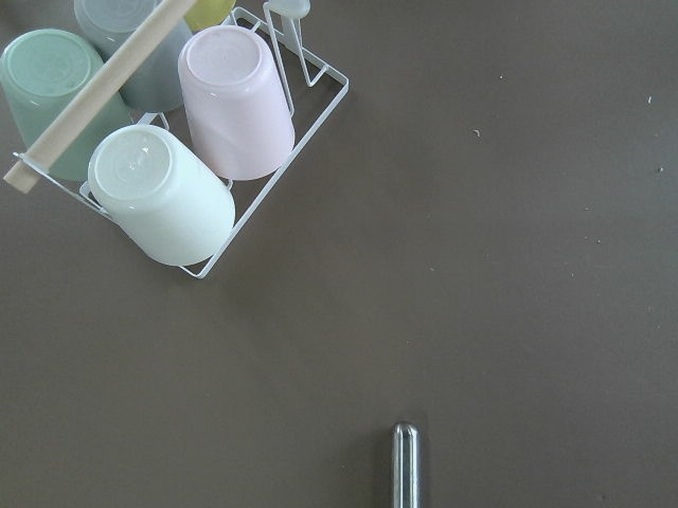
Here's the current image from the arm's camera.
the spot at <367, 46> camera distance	0.476 metres
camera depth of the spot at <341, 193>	0.449 metres
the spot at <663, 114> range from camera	0.474 metres
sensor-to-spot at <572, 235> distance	0.449 metres
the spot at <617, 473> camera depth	0.413 metres
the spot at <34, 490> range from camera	0.396 metres
